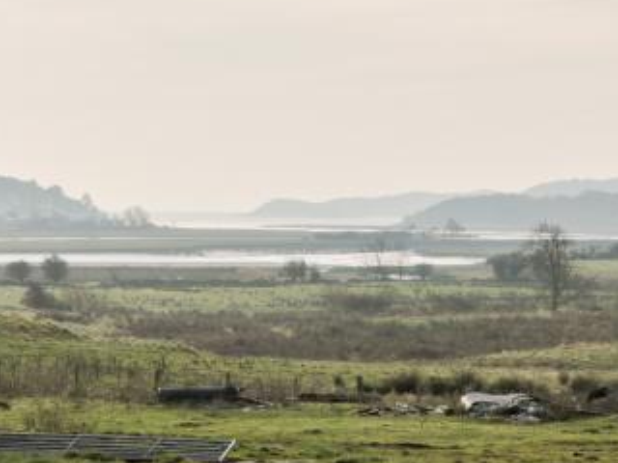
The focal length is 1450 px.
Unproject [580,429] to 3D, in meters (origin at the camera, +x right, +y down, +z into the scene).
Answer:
(11.06, 8.09, 58.66)

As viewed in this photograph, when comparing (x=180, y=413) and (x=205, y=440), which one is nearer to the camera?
(x=205, y=440)

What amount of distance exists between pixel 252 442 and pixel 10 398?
19.3 m

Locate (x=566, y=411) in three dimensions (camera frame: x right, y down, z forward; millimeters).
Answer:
(11489, 8065, 64149)

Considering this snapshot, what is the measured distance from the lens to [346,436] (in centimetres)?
5302

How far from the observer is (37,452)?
151 ft

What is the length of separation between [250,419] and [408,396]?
15220mm

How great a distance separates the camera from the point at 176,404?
66.2 m

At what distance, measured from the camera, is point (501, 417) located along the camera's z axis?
6276 centimetres

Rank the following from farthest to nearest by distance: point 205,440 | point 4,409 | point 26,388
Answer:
point 26,388, point 4,409, point 205,440

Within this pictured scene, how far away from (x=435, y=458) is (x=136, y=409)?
62.0ft

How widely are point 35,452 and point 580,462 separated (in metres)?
17.4

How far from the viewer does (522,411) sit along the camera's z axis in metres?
63.2

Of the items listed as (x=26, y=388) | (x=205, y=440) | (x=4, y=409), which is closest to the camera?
(x=205, y=440)

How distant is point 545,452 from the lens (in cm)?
4974

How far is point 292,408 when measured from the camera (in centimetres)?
6604

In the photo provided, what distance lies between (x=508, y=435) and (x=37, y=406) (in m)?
19.8

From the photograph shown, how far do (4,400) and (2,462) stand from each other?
2157 centimetres

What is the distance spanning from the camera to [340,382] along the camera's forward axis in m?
79.2

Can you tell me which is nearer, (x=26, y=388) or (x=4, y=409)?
(x=4, y=409)

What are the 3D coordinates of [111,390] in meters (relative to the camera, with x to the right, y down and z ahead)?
(-9.40, 7.59, 70.40)

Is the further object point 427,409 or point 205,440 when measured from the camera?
point 427,409

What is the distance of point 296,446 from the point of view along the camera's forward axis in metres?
49.6
